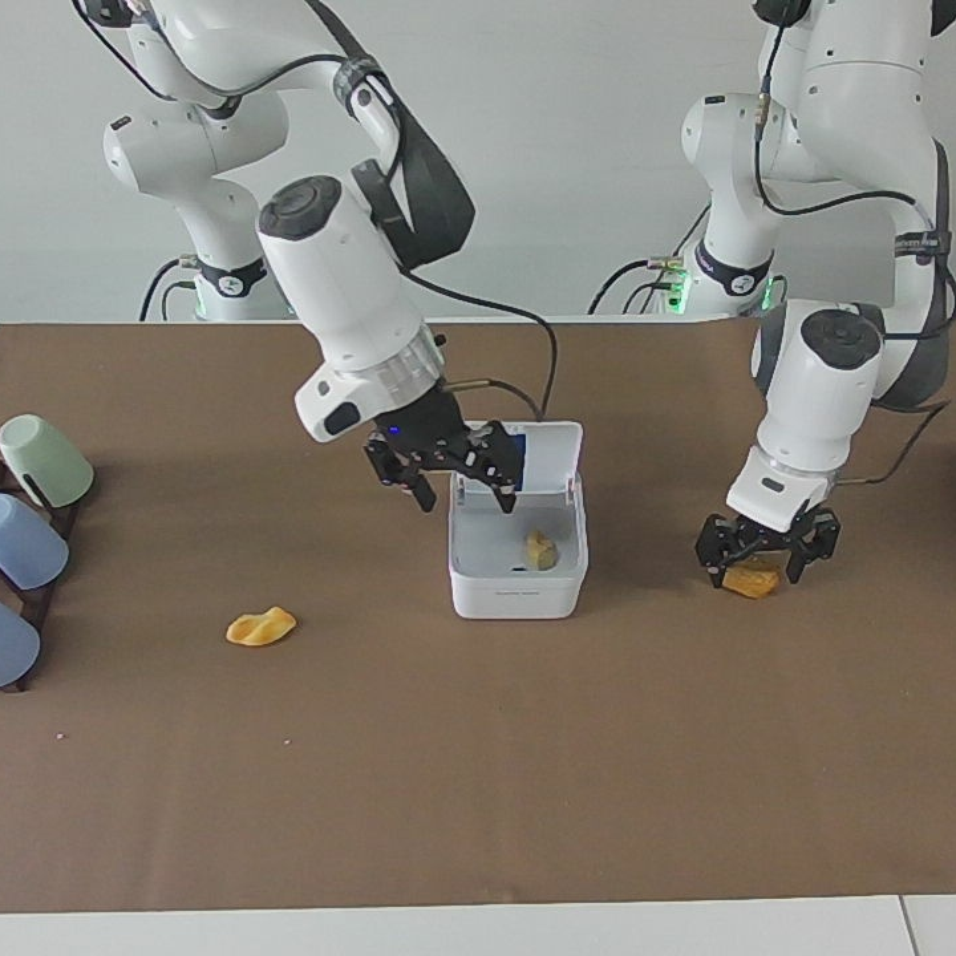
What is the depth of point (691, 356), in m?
1.21
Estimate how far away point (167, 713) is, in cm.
88.3
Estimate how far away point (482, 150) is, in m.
1.71
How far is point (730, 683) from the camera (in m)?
0.92
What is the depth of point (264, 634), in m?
0.92
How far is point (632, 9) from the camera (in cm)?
148.7
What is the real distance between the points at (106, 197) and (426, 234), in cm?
139.3
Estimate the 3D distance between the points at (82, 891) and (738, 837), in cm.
64.2
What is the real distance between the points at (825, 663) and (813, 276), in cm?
138.4
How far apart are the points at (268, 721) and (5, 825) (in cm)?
26.6
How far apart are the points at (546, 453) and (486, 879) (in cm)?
43.5
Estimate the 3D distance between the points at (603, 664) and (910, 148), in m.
0.60
